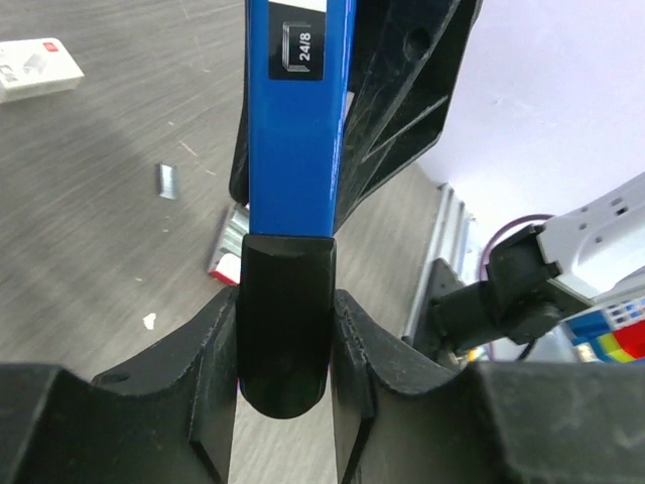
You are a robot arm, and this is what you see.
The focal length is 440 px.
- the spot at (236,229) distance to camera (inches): 13.0
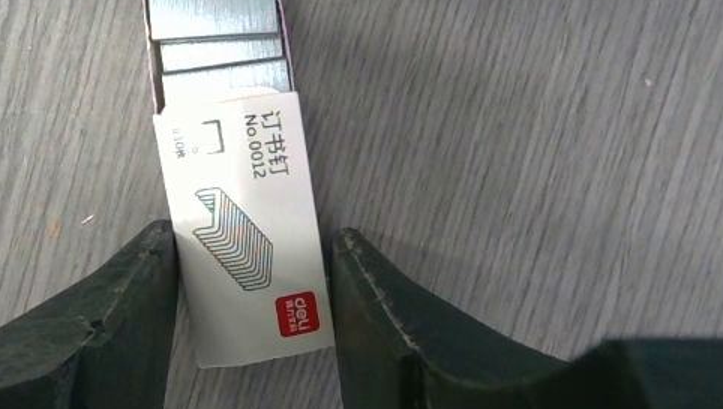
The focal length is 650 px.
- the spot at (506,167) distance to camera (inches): 6.1
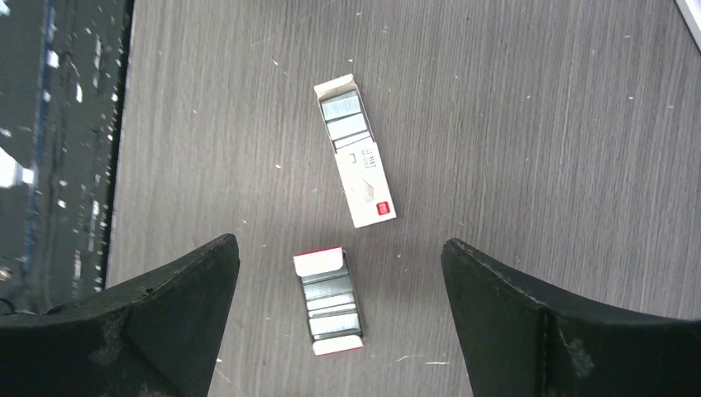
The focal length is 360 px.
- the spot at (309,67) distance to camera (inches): 10.5
